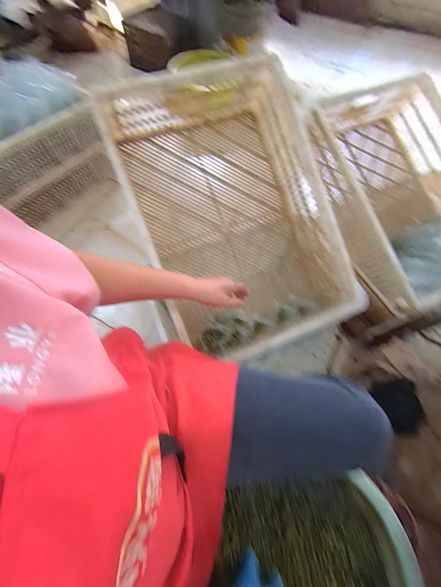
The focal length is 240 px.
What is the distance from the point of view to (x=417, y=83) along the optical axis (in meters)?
0.761

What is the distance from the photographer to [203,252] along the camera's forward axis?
67.7cm

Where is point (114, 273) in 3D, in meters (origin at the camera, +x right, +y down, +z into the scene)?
(-0.175, -0.033, 0.394)

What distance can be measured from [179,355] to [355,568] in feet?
1.454

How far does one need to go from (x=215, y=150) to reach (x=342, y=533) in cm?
90.5

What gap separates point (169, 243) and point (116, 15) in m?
1.980

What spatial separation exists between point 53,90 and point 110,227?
1.688 ft

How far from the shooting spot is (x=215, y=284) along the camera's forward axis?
462mm

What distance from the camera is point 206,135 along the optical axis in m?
0.685

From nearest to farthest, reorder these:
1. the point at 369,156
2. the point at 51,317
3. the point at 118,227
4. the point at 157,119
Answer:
the point at 51,317 → the point at 157,119 → the point at 369,156 → the point at 118,227

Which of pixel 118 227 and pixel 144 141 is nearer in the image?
pixel 144 141

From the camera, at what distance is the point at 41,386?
15.7cm

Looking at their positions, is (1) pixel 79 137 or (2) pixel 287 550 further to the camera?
(1) pixel 79 137

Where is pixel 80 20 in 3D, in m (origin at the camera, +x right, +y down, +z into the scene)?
(-1.045, -2.042, 1.774)

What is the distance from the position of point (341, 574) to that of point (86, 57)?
2806 mm

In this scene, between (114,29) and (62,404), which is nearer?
(62,404)

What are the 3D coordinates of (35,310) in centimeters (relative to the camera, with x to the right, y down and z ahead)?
(-12.5, 1.2, 16.1)

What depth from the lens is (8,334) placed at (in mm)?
148

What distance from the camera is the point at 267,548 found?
39.8 cm

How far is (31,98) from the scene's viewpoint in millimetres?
849

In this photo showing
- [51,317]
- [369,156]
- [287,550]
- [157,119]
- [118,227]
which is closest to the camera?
[51,317]

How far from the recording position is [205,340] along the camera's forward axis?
0.601 m

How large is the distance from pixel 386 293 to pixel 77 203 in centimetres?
128.5
